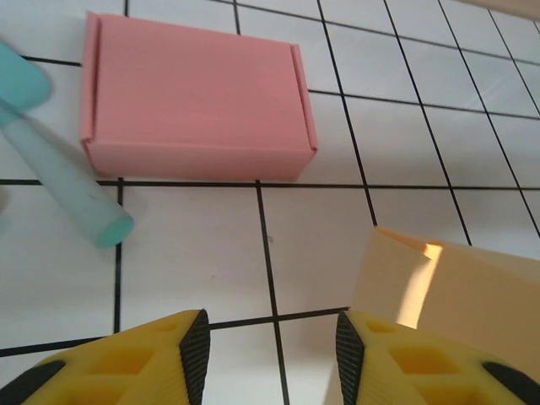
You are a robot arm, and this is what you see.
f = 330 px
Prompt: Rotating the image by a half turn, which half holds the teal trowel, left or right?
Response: Right

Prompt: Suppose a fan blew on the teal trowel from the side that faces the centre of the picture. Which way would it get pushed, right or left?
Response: Left

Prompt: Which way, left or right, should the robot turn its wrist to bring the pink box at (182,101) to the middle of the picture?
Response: Left

